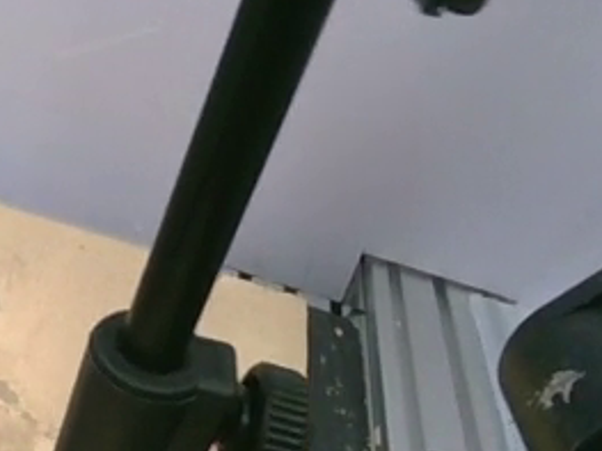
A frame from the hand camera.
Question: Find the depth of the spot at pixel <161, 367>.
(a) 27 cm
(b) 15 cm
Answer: (b)

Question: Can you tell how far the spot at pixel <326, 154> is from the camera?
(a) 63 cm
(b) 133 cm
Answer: (a)

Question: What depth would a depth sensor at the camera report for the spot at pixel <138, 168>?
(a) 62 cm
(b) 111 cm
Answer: (a)

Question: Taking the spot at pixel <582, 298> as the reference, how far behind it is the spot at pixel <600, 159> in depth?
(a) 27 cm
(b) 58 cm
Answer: (a)

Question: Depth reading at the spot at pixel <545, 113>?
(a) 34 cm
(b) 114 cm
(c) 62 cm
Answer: (c)

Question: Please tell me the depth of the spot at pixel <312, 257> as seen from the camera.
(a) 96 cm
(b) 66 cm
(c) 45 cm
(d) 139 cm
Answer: (b)

